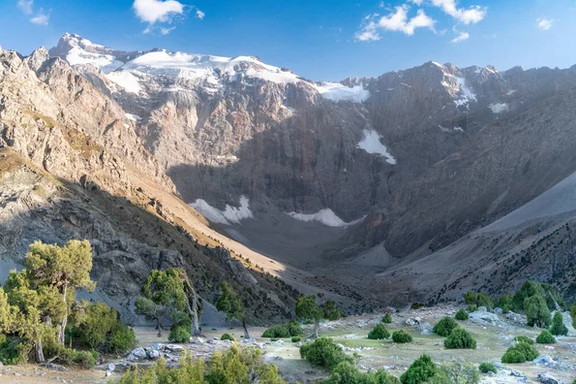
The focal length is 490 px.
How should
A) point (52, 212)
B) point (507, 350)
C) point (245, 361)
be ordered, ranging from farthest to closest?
point (52, 212)
point (507, 350)
point (245, 361)

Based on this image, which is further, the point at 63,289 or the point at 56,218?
the point at 56,218

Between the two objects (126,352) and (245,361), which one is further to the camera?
(126,352)

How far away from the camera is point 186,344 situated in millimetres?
31087

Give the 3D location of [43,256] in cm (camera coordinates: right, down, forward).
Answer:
(-1340, 352, 2677)

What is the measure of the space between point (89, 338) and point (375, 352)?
16800 mm

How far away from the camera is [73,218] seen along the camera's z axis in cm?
6516

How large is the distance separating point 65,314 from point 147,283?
44.9 feet

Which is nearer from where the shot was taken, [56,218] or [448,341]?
[448,341]

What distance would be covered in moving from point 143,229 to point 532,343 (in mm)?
60771

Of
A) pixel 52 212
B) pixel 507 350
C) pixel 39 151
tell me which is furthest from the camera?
pixel 39 151

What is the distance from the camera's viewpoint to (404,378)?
20661mm

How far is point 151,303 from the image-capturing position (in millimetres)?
39770

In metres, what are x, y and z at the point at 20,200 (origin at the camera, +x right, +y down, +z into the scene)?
(-33.55, 1.04, 61.44)

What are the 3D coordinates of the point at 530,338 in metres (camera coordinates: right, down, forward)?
(16.28, 9.87, 32.95)

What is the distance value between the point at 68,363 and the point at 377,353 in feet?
54.2

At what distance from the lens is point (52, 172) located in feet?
257

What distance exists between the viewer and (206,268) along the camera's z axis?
260ft

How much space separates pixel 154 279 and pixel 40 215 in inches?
1179

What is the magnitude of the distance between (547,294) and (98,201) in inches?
2594

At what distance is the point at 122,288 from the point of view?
58.3m

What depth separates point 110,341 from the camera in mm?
29083

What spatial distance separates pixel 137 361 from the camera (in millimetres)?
25898
